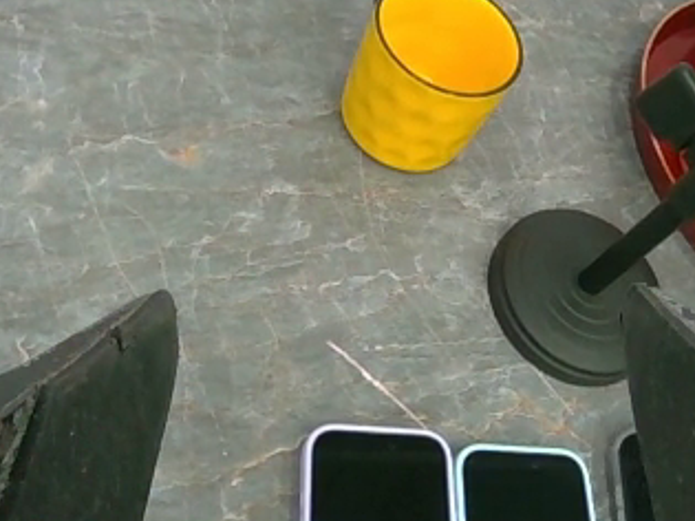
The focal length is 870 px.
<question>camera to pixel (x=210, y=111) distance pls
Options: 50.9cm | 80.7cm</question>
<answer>50.9cm</answer>
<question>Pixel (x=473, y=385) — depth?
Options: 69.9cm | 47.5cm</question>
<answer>47.5cm</answer>
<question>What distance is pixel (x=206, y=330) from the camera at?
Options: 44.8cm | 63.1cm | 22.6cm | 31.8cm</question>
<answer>44.8cm</answer>
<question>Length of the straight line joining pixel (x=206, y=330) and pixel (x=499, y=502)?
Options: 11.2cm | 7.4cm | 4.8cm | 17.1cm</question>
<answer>17.1cm</answer>
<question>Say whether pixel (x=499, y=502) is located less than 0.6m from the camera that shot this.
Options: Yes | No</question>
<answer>Yes</answer>
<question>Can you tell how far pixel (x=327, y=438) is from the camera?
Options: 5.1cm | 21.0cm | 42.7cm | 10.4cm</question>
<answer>42.7cm</answer>
